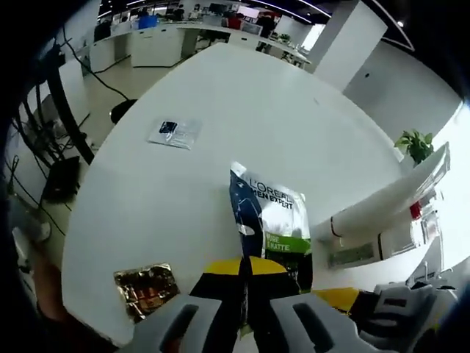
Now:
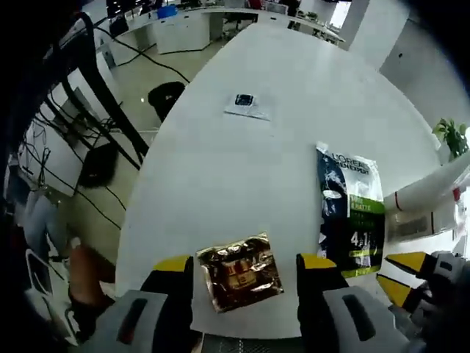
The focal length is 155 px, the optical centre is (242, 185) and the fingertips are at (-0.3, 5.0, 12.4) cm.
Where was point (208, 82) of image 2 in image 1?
[145, 108]
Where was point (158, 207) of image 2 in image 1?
[87, 232]
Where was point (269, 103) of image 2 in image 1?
[194, 130]
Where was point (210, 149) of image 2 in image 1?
[128, 178]
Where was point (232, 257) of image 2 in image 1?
[141, 281]
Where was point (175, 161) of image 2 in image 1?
[101, 188]
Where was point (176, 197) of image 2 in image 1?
[100, 223]
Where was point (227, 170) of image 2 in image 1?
[140, 199]
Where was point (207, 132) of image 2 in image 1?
[129, 160]
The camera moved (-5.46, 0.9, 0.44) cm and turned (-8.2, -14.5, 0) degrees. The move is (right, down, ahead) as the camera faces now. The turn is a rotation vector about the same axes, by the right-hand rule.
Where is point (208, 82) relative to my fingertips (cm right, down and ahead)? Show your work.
Match in image 1: (145, 108)
Lens distortion: too large to triangulate
Depth ≈ 20.5 cm
Right of the camera ≈ -5.3 cm
Down from the camera ≈ -16.4 cm
Offset = (right, down, depth) - fingertips = (-5.3, -16.4, 20.5) - (-0.3, 5.0, 12.4) = (-5.0, -21.4, 8.1) cm
Between the fingers? no
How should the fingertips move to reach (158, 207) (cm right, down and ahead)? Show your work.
Match in image 1: (87, 232)
Lens distortion: too large to triangulate
Depth ≈ 13.5 cm
Right of the camera ≈ -8.2 cm
Down from the camera ≈ 2.2 cm
Offset = (right, down, depth) - fingertips = (-8.2, 2.2, 13.5) - (-0.3, 5.0, 12.4) = (-7.9, -2.8, 1.1) cm
Between the fingers? no
